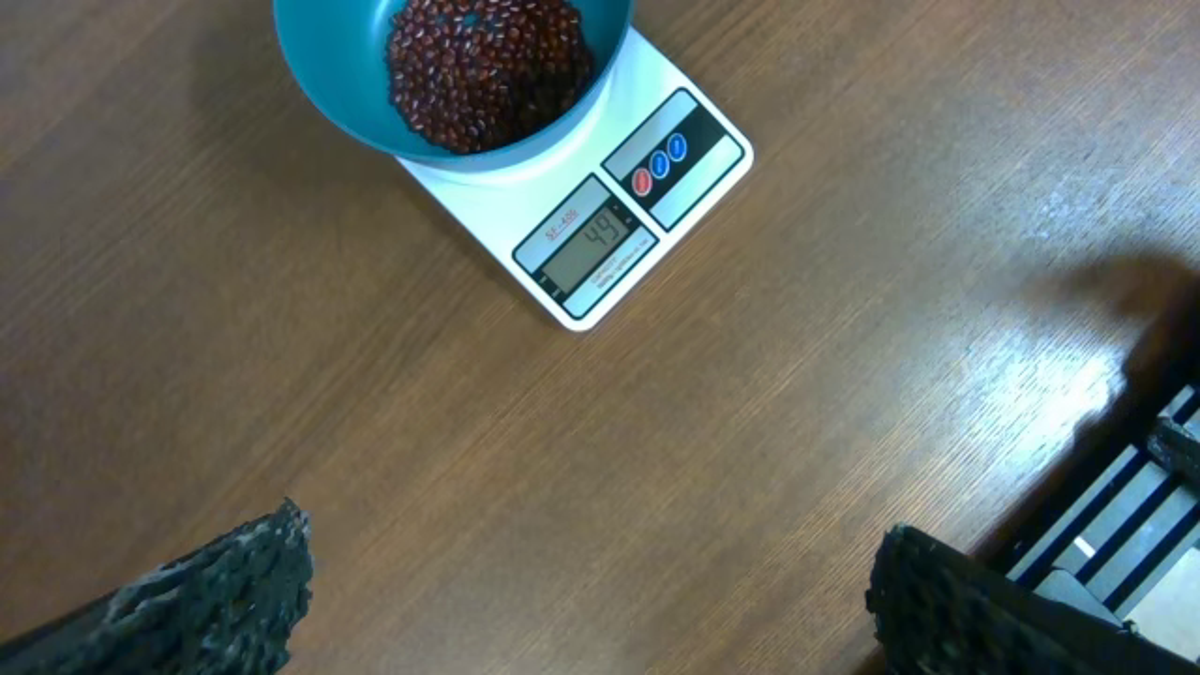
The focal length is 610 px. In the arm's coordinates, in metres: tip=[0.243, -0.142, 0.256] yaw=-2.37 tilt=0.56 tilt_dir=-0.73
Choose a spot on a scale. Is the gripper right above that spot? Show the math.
Scale: pixel (582, 214)
Spot straight below the gripper: (619, 444)
Error right in the image ≈ -0.022 m
Error up in the image ≈ 0.131 m
Image right, in the arm's axes = (cos(yaw), sin(yaw)) = (cos(-2.37), sin(-2.37)) = (-0.717, -0.697)
Image up, in the arm's axes = (-sin(yaw), cos(yaw)) = (0.697, -0.717)
Move = error right × image right + error up × image up = -0.022 × (-0.717, -0.697) + 0.131 × (0.697, -0.717) = (0.107, -0.079) m
Goal = tip + move = (0.243, -0.142) + (0.107, -0.079) = (0.350, -0.221) m
Length of the move = √(0.107² + (-0.079)²) = 0.133 m
Lined up (within 0.02 m)? 0.133 ≥ 0.02, so no
